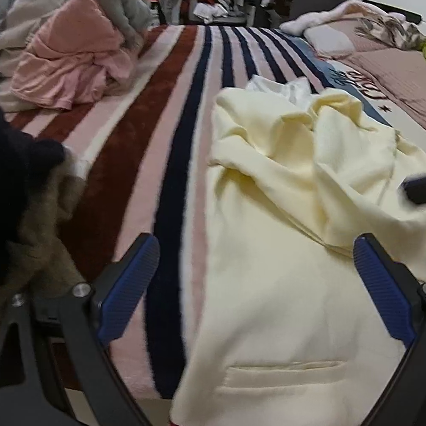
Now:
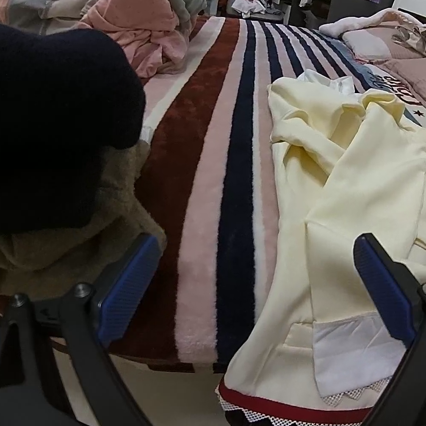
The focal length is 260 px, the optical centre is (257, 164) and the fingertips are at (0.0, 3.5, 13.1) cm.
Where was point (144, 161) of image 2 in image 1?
[79, 199]
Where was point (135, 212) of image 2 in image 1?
[57, 263]
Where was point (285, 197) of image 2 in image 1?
[214, 231]
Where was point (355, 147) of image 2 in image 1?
[305, 160]
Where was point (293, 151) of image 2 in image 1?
[230, 174]
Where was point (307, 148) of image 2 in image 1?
[242, 171]
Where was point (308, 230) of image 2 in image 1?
[243, 265]
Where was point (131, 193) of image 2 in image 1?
[49, 244]
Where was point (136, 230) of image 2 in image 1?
[57, 282]
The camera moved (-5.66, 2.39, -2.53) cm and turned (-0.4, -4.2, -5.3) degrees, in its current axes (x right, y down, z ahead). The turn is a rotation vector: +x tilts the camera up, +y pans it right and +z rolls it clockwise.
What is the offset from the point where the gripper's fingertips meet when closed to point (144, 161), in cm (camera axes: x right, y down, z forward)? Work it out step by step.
In image 1: (79, 199)
Lens distortion: too large to triangulate
Depth ≈ 28.8 cm
Right of the camera ≈ -13.4 cm
Down from the camera ≈ -0.3 cm
From the fingertips = (right, down, depth) - fingertips = (-13.4, -0.3, 28.8) - (0.0, 3.5, 13.1) = (-13.4, -3.8, 15.7) cm
Between the fingers? no
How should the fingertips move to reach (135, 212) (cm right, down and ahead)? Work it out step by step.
In image 1: (57, 263)
Lens distortion: too large to triangulate
Depth ≈ 18.4 cm
Right of the camera ≈ -9.5 cm
Down from the camera ≈ 3.8 cm
From the fingertips = (right, down, depth) - fingertips = (-9.5, 3.8, 18.4) - (0.0, 3.5, 13.1) = (-9.5, 0.3, 5.3) cm
Between the fingers? no
